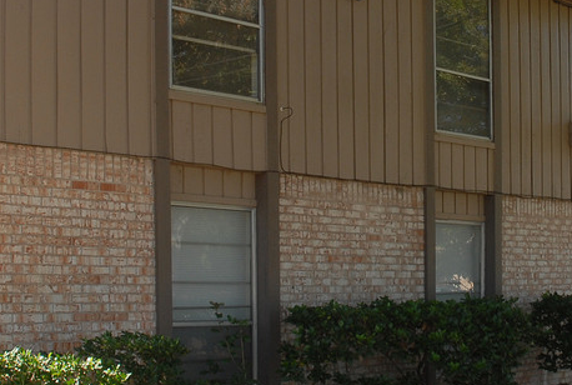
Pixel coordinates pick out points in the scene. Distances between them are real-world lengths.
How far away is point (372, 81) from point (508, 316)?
8.93ft

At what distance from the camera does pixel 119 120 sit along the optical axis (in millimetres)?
9713

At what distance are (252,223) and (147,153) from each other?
4.90 feet

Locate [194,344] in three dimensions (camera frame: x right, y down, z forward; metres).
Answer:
(-0.77, 1.28, 10.44)

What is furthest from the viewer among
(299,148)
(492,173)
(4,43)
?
(492,173)

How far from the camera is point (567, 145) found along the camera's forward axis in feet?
49.0

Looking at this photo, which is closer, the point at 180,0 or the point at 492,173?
the point at 180,0

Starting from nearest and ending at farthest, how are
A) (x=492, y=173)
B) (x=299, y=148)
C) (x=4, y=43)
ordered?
(x=4, y=43) < (x=299, y=148) < (x=492, y=173)

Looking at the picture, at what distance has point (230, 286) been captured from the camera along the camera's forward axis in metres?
10.8

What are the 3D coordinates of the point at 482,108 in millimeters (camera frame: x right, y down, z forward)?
(2262, -964, 13614)

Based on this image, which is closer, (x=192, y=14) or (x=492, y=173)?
(x=192, y=14)

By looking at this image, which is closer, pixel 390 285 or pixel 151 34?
pixel 151 34

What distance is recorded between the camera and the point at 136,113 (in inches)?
388

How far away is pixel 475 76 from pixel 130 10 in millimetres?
4972

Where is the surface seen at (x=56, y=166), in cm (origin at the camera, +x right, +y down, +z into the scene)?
(-173, -20, 932)

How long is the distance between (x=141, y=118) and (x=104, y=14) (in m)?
0.89

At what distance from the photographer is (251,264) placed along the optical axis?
10973mm

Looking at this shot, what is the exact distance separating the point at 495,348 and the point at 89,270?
4.21 meters

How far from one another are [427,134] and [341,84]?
1474 mm

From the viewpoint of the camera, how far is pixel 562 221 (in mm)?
14819

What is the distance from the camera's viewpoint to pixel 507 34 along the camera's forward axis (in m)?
13.8

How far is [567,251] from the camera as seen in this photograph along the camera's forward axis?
1491 centimetres

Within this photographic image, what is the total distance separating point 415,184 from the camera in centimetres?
1254
